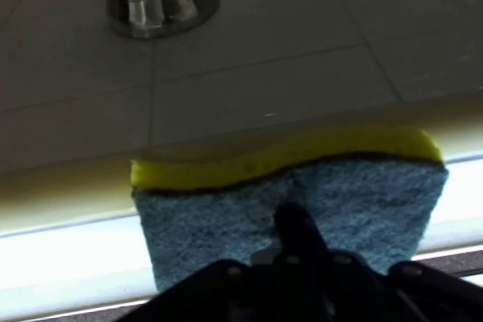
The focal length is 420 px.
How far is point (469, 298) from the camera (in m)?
0.107
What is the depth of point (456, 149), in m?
0.172
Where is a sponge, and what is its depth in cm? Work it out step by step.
Position in the image: (362, 174)
Edge pixels: (140, 218), (440, 193)
Size in pixels = √((440 − 140)² + (218 − 193)²) = 301 px
Physical size ≈ 11.4 cm
Depth = focal length × physical size ÷ size in pixels = 420 × 11.4 ÷ 301 = 15.9 cm
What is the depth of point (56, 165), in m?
0.183
